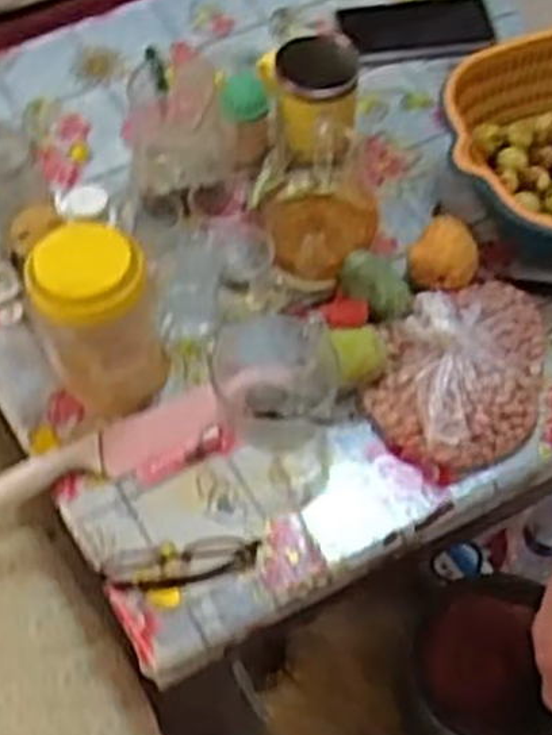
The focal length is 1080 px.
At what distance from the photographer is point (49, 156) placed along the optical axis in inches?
45.20

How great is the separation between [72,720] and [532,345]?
528mm

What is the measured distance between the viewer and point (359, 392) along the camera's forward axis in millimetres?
964

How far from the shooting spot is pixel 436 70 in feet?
3.979

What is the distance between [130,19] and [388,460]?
59.4cm

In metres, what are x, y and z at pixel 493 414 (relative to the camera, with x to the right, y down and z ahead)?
(0.189, 0.042, 0.941)

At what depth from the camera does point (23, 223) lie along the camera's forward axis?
948 millimetres

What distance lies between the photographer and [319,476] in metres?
0.948

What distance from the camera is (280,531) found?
90.5 cm

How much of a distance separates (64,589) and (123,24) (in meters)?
0.626

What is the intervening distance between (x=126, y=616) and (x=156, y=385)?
0.214 m

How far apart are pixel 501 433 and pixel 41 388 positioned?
0.415 meters

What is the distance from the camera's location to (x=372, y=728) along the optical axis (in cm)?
126.2

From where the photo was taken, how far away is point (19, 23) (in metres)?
1.604

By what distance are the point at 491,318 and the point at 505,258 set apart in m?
0.124

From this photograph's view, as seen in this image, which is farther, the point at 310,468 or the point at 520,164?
the point at 520,164

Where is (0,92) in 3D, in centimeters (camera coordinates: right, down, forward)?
(-28.3, -27.5, 119.4)

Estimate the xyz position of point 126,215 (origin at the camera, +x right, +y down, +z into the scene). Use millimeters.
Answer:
(-141, -139, 1073)

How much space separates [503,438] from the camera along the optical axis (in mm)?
938
